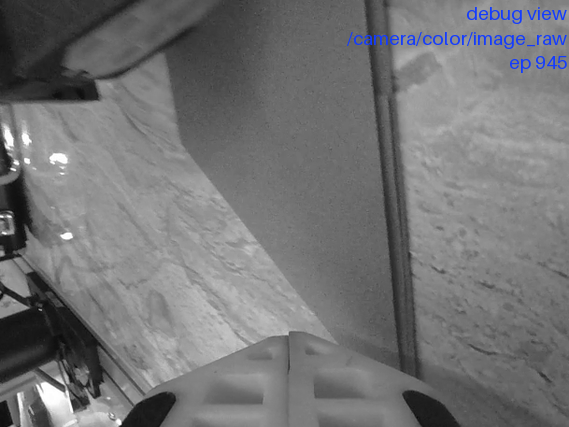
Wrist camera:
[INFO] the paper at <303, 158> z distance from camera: 108 mm.
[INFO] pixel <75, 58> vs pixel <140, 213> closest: Pixel <75, 58>.
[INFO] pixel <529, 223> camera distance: 73 mm.
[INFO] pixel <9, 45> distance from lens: 84 mm.
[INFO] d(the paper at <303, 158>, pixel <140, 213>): 124 mm.
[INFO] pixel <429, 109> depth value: 81 mm.
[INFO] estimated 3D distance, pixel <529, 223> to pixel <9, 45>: 121 mm.
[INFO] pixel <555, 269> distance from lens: 71 mm.
